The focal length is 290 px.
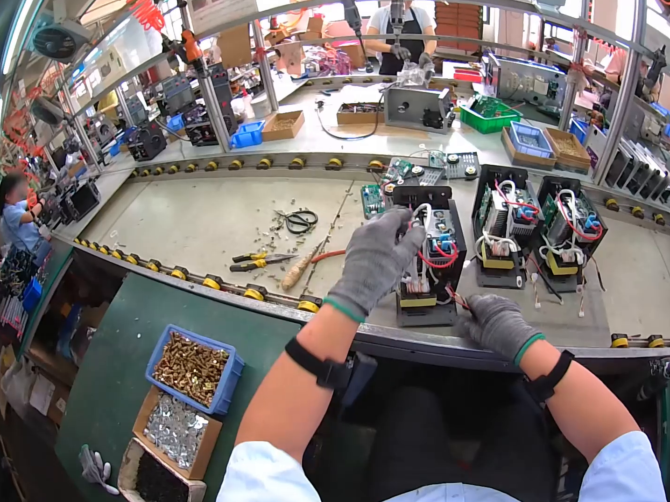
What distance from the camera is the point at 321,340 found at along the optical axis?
1.042 ft

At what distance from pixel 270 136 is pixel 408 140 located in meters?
0.569

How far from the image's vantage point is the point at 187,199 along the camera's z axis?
3.663ft

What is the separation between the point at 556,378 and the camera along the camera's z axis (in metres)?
0.277

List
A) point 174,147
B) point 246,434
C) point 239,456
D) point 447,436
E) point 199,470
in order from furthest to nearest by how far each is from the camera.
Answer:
point 174,147 → point 447,436 → point 199,470 → point 246,434 → point 239,456

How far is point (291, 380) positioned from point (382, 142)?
0.954 metres

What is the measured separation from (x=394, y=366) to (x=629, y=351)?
0.567 m

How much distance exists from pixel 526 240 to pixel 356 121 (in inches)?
32.81

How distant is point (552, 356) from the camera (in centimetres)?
29.5

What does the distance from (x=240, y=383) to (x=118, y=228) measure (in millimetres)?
1126

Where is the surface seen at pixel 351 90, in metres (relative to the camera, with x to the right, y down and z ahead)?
(0.073, -0.957, 1.518)

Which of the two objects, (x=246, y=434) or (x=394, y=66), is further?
(x=394, y=66)

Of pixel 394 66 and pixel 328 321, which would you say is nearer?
pixel 328 321

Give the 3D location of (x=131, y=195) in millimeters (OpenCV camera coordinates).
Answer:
(-1110, -295, 1241)

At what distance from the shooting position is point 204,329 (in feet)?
1.886

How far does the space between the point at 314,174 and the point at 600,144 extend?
1089 mm

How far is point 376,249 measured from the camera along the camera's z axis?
1.122 feet

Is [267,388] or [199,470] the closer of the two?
[267,388]

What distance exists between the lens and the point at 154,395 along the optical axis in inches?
17.61

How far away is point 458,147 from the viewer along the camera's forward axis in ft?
3.343

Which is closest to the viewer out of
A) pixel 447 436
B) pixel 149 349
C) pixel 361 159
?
pixel 447 436

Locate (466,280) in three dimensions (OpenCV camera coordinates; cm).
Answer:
(27.3, 6.1, 54.9)

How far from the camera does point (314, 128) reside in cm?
113.1
